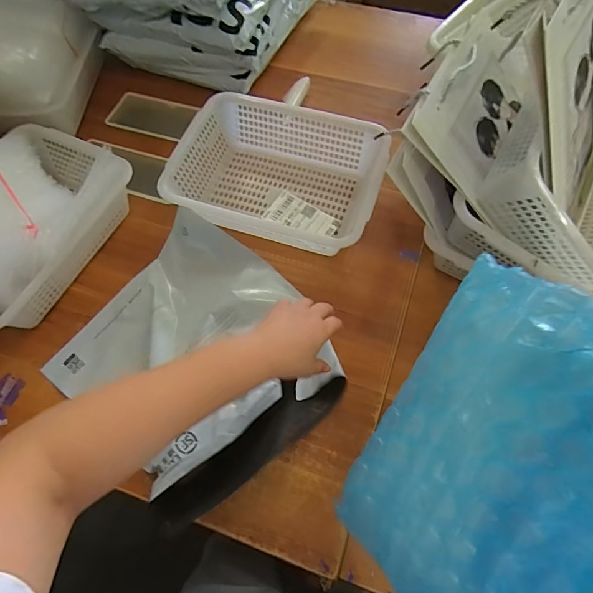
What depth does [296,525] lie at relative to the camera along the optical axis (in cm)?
53.7

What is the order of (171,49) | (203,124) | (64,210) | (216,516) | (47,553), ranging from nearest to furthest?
(47,553), (216,516), (64,210), (203,124), (171,49)

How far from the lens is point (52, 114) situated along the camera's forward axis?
755 mm

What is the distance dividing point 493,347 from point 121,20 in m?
0.915

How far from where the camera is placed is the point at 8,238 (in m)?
0.569

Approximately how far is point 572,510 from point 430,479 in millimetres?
114

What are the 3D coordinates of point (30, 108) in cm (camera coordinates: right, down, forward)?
(-47.0, -33.3, 71.0)

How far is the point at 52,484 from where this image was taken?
10.41 inches

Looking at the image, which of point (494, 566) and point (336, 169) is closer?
point (494, 566)

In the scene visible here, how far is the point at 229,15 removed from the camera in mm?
760

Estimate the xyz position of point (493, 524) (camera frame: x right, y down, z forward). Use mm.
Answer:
(158, 184, 324)

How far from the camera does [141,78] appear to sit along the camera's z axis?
0.956 m

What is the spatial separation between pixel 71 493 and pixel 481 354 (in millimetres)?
345

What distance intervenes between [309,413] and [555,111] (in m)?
0.442

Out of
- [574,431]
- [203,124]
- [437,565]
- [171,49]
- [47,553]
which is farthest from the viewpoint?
[171,49]

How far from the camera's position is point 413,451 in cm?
39.3

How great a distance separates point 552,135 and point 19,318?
2.411 ft

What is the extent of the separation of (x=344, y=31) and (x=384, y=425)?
96.6cm

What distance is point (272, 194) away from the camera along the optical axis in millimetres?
764

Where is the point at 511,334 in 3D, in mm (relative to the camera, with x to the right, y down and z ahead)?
(185, 33, 346)

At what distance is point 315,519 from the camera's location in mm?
537

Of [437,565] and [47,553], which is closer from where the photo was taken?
[47,553]

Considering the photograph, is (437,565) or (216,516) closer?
(437,565)
